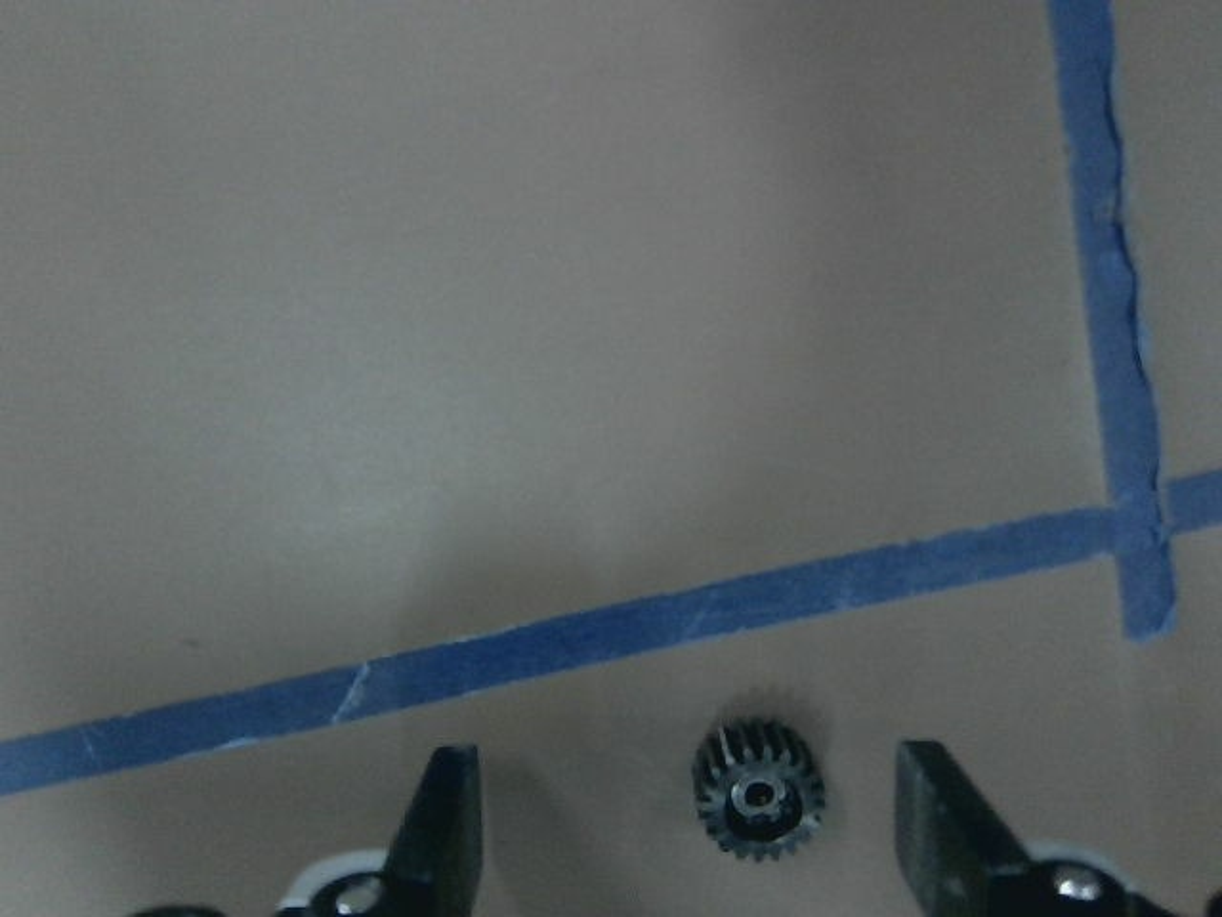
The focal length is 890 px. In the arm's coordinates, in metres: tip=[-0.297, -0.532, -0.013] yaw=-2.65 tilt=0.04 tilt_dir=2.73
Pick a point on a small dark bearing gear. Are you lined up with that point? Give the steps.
Small dark bearing gear: at (758, 791)
Where the gripper would land: (684, 779)
Offset right in the picture ~ 0.014 m
Offset up in the picture ~ -0.002 m
Picture right, in the arm's axes = (cos(yaw), sin(yaw)) = (cos(-2.65), sin(-2.65)) = (-0.882, -0.472)
Picture up, in the arm's axes = (-sin(yaw), cos(yaw)) = (0.472, -0.882)
Move = offset right * picture right + offset up * picture up = 0.014 * (-0.882, -0.472) + (-0.002) * (0.472, -0.882) = (-0.013, -0.005) m
Target = tip + move = (-0.297, -0.532) + (-0.013, -0.005) = (-0.310, -0.537) m
Distance to move = sqrt((-0.013)**2 + (-0.005)**2) = 0.014 m
Lined up (within 0.02 m)? 0.014 < 0.02, so yes
